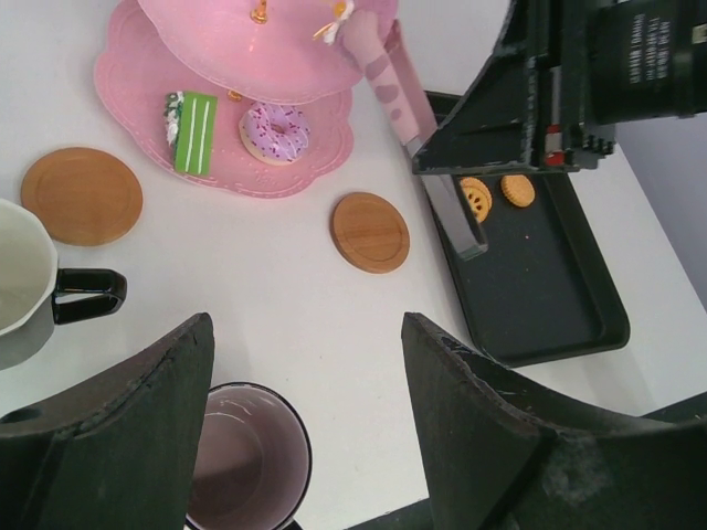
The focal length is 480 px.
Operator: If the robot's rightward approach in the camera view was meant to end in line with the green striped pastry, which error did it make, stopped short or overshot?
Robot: overshot
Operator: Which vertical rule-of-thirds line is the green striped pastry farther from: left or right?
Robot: right
